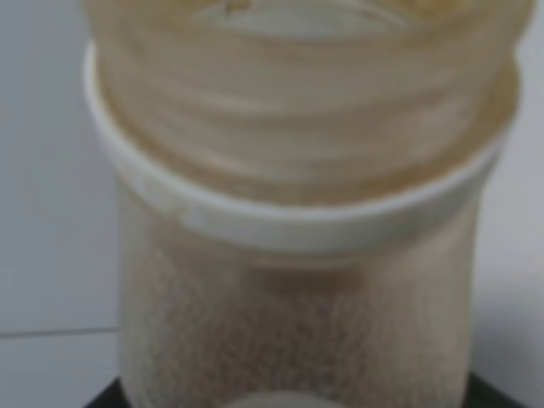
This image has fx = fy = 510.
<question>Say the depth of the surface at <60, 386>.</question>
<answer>0.403 m</answer>
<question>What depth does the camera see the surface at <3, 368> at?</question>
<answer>0.393 m</answer>
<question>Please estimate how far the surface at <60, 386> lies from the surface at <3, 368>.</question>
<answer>0.044 m</answer>
